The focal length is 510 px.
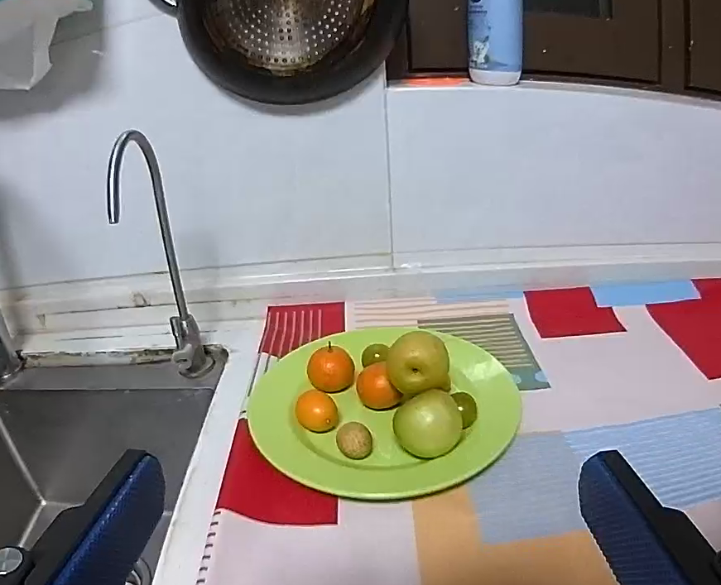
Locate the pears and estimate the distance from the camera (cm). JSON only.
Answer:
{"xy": [428, 423], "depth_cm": 34.8}

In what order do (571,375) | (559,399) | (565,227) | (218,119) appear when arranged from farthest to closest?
(565,227), (218,119), (571,375), (559,399)

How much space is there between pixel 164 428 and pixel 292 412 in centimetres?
13.9

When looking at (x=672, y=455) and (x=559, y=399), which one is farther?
(x=559, y=399)

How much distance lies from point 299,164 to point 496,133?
0.22 m

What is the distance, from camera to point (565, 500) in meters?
0.32

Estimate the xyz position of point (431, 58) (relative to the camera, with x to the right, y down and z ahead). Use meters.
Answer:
(0.083, -0.278, 0.554)

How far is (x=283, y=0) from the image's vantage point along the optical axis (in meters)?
0.42

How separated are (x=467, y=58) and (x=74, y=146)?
475 mm

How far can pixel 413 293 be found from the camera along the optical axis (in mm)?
588

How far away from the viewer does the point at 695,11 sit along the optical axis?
19.87 inches

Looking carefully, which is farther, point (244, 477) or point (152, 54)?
point (152, 54)

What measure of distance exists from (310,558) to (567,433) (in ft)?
0.74

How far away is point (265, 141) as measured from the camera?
526 mm

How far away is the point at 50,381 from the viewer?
20.61 inches

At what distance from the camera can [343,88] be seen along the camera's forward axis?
49.4 centimetres

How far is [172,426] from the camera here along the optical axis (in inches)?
17.75

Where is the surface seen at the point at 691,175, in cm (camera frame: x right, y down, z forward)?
(42.3, -15.5, 54.2)
